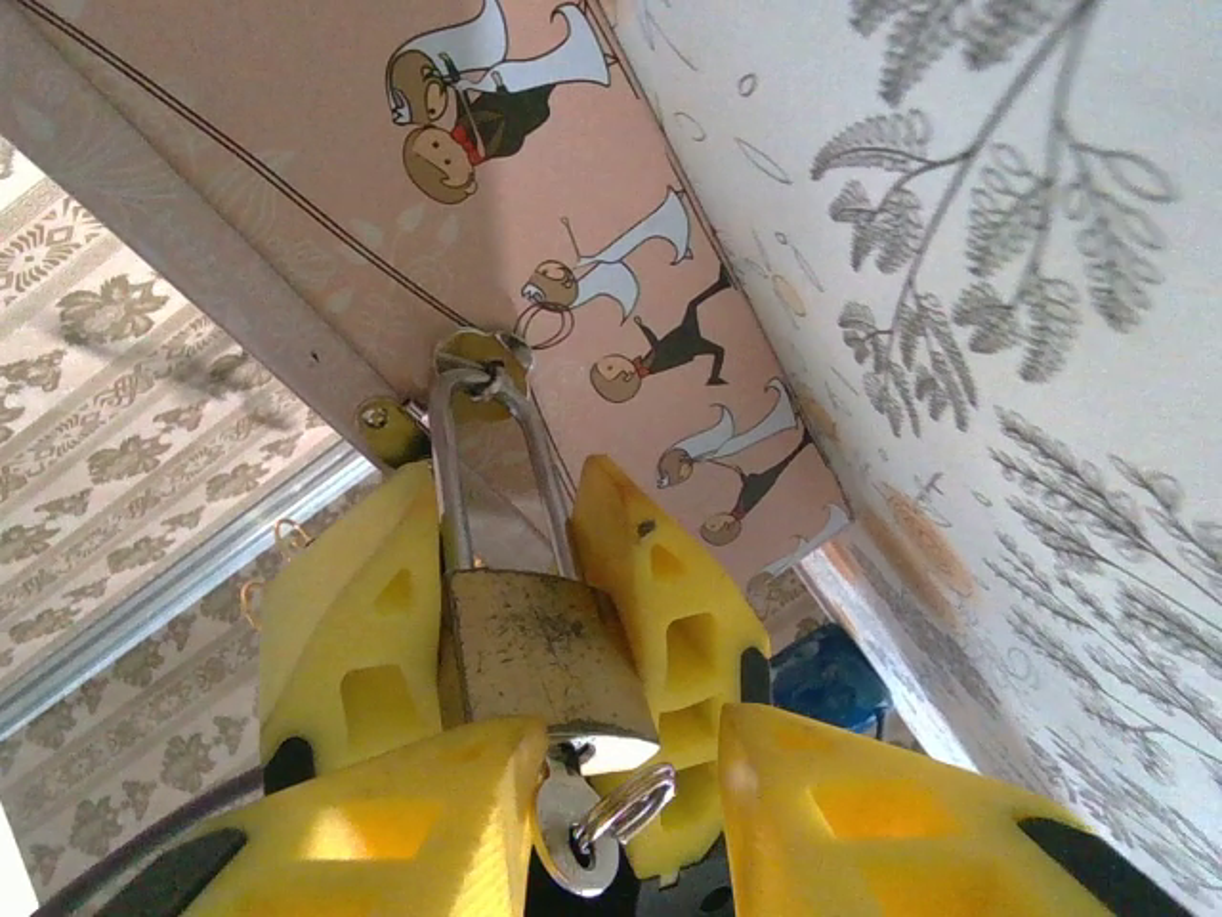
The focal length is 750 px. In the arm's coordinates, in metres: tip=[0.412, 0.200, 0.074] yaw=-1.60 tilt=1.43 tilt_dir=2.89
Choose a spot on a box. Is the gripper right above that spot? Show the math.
Box: at (631, 230)
Spot straight below the gripper: (626, 742)
Gap right in the picture: about -0.057 m
Gap up in the picture: about -0.067 m (measured parallel to the ground, though from here the point appears above the landing spot)
Picture right, in the arm's axes = (cos(yaw), sin(yaw)) = (cos(-1.60), sin(-1.60)) = (-0.029, -1.000)
Picture up, in the arm's axes = (-sin(yaw), cos(yaw)) = (1.000, -0.029)
Move = gap right * picture right + gap up * picture up = -0.057 * (-0.029, -1.000) + (-0.067) * (1.000, -0.029) = (-0.065, 0.059) m
New position = tip + move = (0.412, 0.200) + (-0.065, 0.059) = (0.347, 0.259) m
Distance to move = sqrt((-0.065)^2 + 0.059^2) = 0.088 m
Lined up (within 0.02 m)? 0.088 >= 0.02, so no
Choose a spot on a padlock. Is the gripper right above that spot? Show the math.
Padlock: at (531, 650)
Spot straight below the gripper: (626, 742)
Gap right in the picture: about -0.015 m
Gap up in the picture: about -0.006 m (measured parallel to the ground, though from here the point appears above the landing spot)
Picture right, in the arm's axes = (cos(yaw), sin(yaw)) = (cos(-1.60), sin(-1.60)) = (-0.029, -1.000)
Picture up, in the arm's axes = (-sin(yaw), cos(yaw)) = (1.000, -0.029)
Move = gap right * picture right + gap up * picture up = -0.015 * (-0.029, -1.000) + (-0.006) * (1.000, -0.029) = (-0.006, 0.015) m
New position = tip + move = (0.412, 0.200) + (-0.006, 0.015) = (0.406, 0.215) m
Distance to move = sqrt((-0.006)^2 + 0.015^2) = 0.016 m
Lined up (within 0.02 m)? 0.016 < 0.02, so yes
